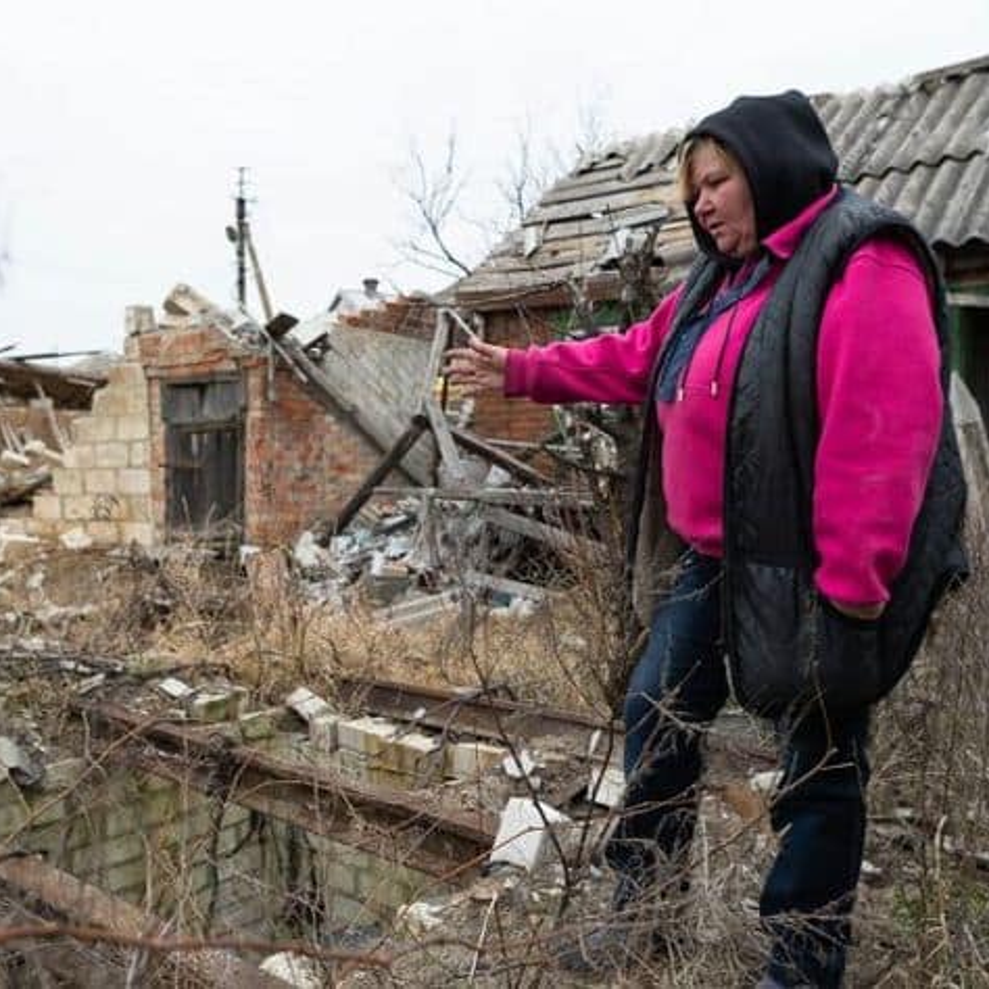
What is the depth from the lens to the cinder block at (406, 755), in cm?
539.5
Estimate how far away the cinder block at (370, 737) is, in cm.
565.2
